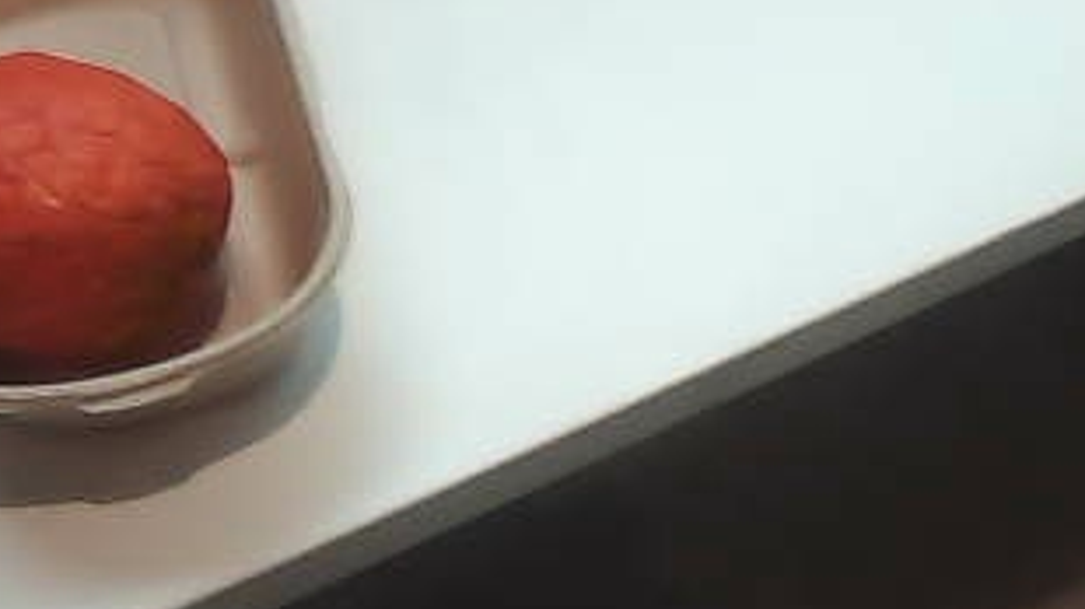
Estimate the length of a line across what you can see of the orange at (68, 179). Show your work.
Actual size ~ 6.9 cm
Edge pixels: (24, 357), (96, 68)
Size in the image = sqrt((96 - 24)**2 + (357 - 68)**2) = 298 px
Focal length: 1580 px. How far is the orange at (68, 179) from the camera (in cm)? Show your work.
Depth = focal length * actual size / size in the image = 1580 * 6.9 / 298 = 36.6 cm
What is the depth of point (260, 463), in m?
0.399
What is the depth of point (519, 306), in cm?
43.1
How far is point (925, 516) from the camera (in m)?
1.229
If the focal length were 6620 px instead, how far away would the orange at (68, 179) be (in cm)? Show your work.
Depth = focal length * actual size / size in the image = 6620 * 6.9 / 298 = 153.3 cm
